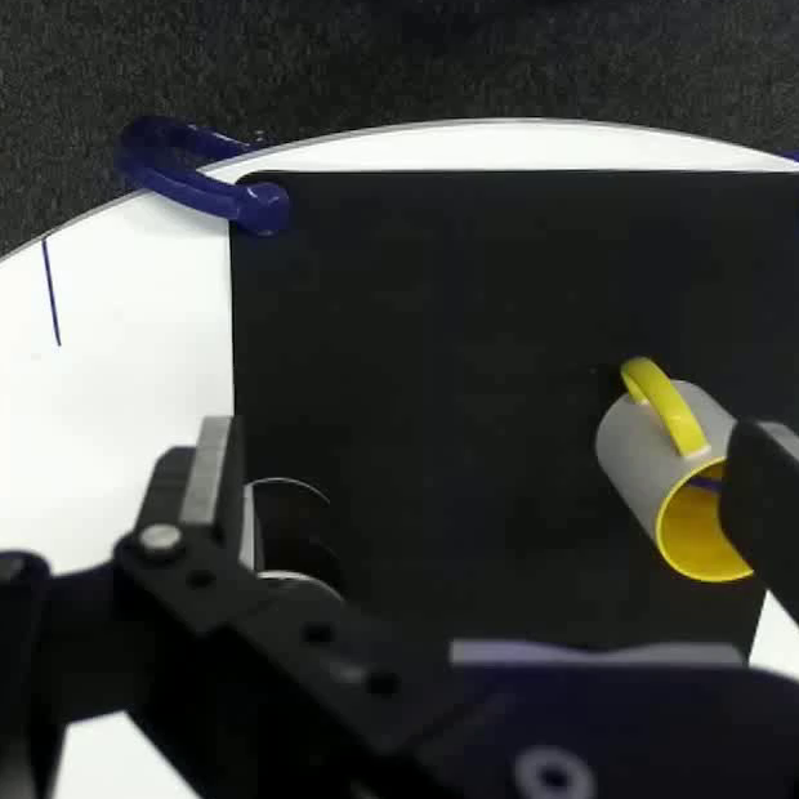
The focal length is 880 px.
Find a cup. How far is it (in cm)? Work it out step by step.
Pixel: (665, 424)
Edges: (657, 365), (680, 573)
Apparent span = √((680 - 657)² + (573 - 365)²) = 209 px
True span ≈ 11.6 cm
Distance from the camera = focal length · true span / apparent span = 880 · 11.6 / 209 = 48.8 cm
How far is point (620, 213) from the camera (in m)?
0.51
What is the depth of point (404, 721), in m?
0.08
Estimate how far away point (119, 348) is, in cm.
53.1
